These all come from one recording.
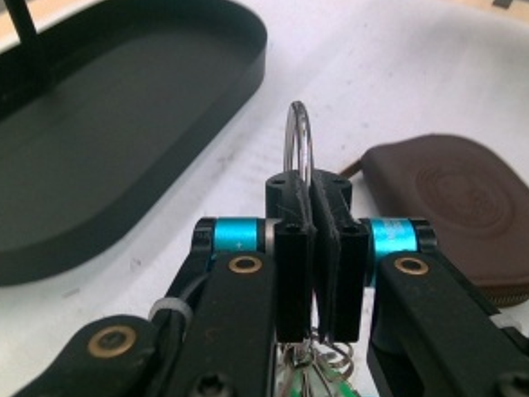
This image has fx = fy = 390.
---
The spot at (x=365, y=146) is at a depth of 0.280 m.
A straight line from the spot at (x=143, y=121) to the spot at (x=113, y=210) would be 0.101 m long.
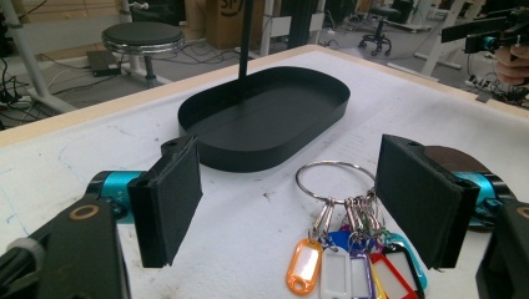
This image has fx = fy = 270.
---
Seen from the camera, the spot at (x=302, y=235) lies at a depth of 0.241 m.
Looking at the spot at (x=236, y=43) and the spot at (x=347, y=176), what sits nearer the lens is the spot at (x=347, y=176).
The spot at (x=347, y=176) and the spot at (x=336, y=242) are 0.097 m apart.
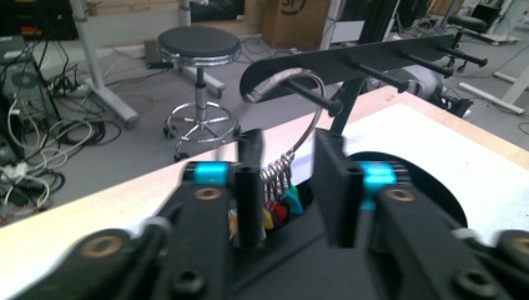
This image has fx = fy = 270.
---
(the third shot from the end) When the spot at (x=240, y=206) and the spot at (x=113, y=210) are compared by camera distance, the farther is the spot at (x=240, y=206).
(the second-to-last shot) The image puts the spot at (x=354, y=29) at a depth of 3.678 m.
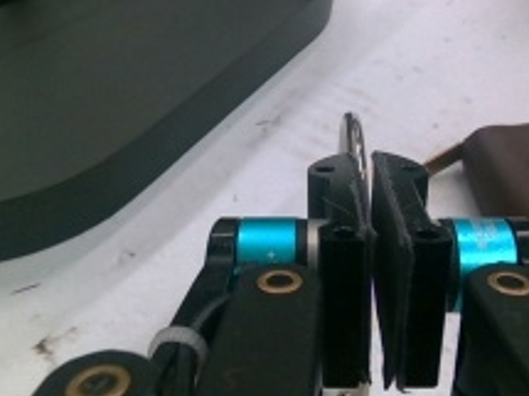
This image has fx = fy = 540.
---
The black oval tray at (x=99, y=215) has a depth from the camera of 0.202 m.
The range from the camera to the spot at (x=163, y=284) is 0.191 m.
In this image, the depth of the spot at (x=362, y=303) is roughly 0.086 m.
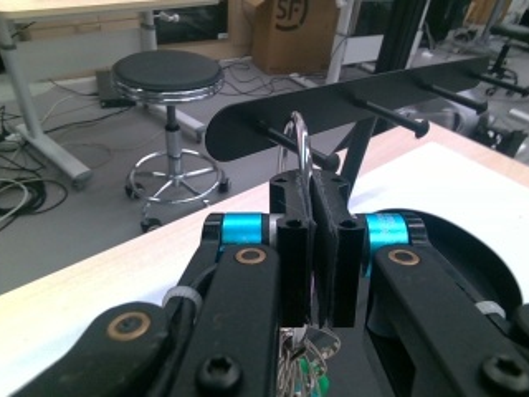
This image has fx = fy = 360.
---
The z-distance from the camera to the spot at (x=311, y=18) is 2.350 m.
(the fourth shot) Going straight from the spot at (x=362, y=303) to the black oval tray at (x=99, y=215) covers 0.139 m.
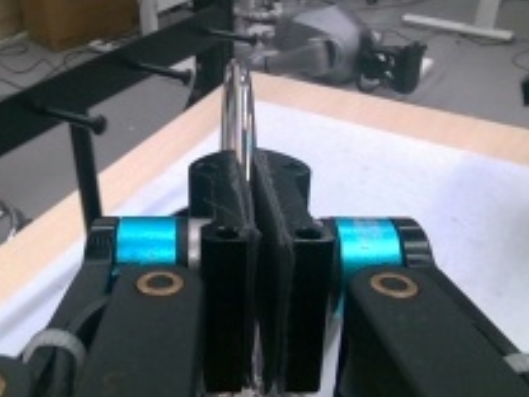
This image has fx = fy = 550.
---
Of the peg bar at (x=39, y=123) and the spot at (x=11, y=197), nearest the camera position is the peg bar at (x=39, y=123).
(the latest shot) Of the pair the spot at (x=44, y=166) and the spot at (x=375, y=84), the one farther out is the spot at (x=375, y=84).
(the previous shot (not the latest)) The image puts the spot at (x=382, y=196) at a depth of 0.436 m.
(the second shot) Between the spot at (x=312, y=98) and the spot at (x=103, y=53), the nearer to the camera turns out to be the spot at (x=312, y=98).
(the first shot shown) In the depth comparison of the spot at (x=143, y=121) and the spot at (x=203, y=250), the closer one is the spot at (x=203, y=250).
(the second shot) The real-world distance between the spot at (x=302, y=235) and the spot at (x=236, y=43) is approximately 2.686 m.
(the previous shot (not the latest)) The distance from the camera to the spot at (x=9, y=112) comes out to 1.673 m.
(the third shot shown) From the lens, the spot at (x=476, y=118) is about 1.941 m away.
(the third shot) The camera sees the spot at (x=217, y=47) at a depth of 0.984 m.
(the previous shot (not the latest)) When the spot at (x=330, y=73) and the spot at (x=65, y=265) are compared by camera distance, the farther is the spot at (x=330, y=73).
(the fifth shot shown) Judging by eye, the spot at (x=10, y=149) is 1.534 m from the camera.
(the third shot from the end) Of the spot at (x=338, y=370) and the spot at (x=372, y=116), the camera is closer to the spot at (x=338, y=370).
